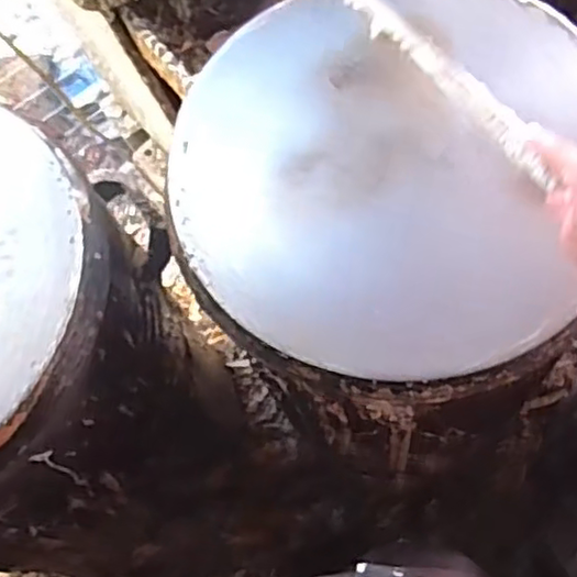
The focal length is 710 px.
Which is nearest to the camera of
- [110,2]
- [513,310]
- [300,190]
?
[513,310]

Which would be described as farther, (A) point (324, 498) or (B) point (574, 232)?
(A) point (324, 498)

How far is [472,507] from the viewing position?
1089 millimetres

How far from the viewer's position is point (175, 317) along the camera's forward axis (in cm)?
82.1

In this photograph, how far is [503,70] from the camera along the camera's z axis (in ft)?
1.980

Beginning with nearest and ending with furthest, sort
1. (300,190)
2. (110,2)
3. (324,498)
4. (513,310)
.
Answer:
(513,310), (300,190), (110,2), (324,498)

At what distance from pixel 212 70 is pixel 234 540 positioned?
79.5 centimetres

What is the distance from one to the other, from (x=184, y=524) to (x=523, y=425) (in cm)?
54.0

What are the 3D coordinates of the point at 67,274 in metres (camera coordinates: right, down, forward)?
(-0.169, -0.011, 0.580)

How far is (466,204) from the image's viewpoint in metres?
0.535

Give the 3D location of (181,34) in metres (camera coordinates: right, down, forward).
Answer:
(-0.133, -0.324, 0.940)

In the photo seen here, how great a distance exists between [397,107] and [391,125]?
1.9 centimetres

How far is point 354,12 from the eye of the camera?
0.628 meters

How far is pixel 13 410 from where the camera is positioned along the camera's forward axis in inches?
21.16

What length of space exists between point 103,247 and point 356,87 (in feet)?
0.810

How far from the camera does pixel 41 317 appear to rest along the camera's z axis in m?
0.567

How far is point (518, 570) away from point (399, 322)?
0.768 m

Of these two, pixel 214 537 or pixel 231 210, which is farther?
pixel 214 537

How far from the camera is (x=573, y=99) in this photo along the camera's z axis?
58.0 centimetres

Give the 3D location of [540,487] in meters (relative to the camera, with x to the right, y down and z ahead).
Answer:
(0.373, 0.296, 1.016)

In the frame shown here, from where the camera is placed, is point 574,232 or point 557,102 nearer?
point 574,232

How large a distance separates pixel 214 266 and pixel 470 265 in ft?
0.645

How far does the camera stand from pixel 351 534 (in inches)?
45.89
